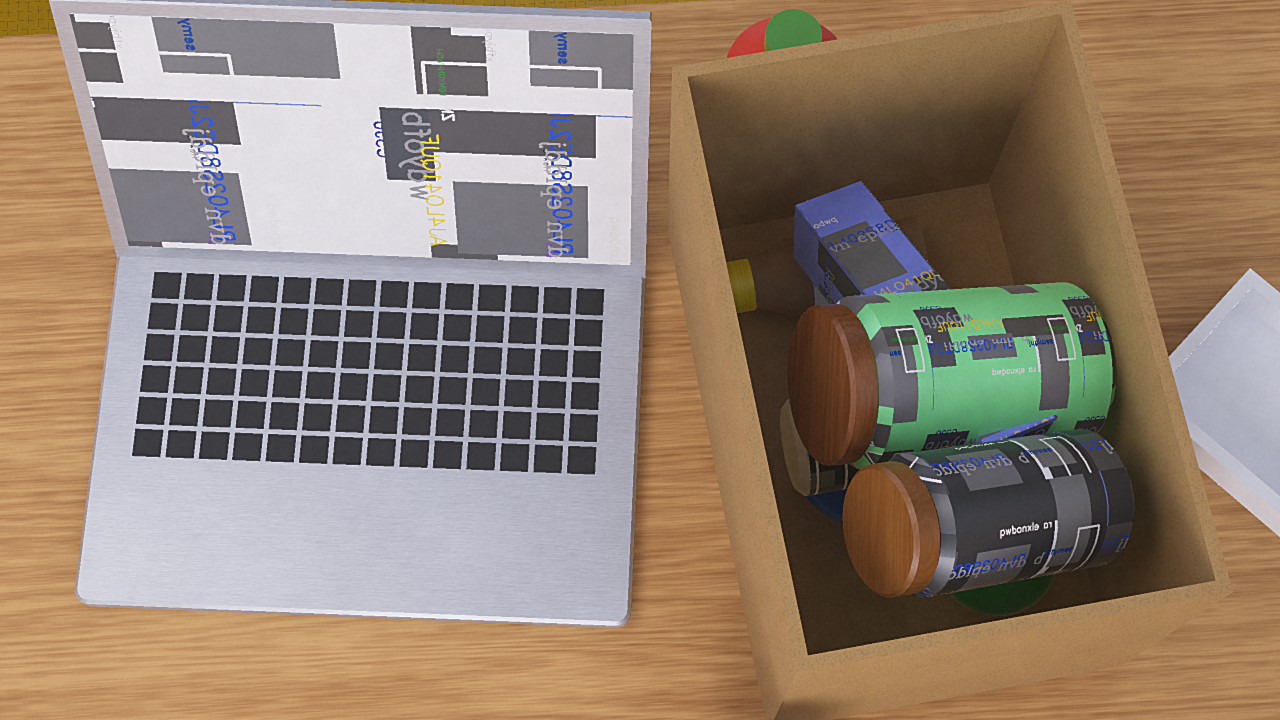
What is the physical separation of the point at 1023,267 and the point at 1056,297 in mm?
153

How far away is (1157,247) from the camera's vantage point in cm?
117.5

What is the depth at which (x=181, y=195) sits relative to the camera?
1123mm

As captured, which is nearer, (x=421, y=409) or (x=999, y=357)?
(x=999, y=357)

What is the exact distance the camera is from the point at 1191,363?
1151 millimetres

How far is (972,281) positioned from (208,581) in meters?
0.47

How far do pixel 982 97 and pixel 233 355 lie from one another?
0.45 metres

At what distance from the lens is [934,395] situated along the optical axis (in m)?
0.94

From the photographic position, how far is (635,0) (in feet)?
6.48

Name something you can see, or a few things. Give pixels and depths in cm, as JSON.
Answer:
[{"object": "jar", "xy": [946, 369], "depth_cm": 94.6}]

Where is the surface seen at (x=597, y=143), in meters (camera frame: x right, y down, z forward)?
(-0.023, -0.118, 1.080)

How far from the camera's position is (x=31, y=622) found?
111.1 centimetres

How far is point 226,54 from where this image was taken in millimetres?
1043

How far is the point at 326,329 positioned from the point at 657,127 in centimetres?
23.4

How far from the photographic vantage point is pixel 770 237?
1.18 meters

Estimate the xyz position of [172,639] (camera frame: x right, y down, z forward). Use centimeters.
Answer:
(-26.1, 15.6, 110.8)

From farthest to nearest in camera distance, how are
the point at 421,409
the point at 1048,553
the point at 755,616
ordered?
the point at 421,409, the point at 755,616, the point at 1048,553

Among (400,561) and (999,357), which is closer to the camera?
(999,357)
